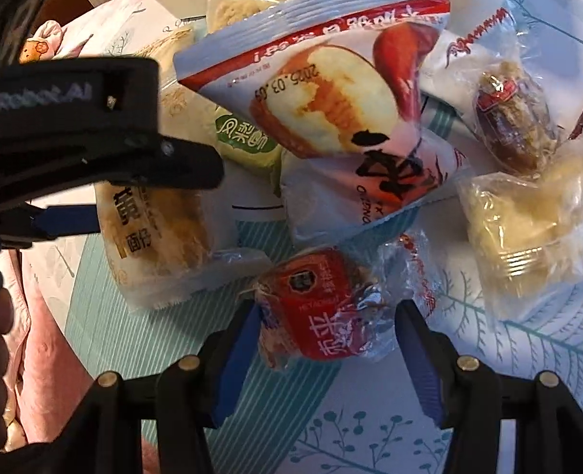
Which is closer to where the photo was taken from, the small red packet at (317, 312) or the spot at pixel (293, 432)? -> the small red packet at (317, 312)
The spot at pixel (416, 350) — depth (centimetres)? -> roughly 8.3 centimetres
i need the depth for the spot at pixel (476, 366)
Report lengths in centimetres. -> roughly 6.5 centimetres
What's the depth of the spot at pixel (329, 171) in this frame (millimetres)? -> roughly 104 millimetres
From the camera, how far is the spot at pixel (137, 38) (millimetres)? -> roughly 256 millimetres
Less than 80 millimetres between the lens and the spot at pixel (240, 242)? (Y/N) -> N
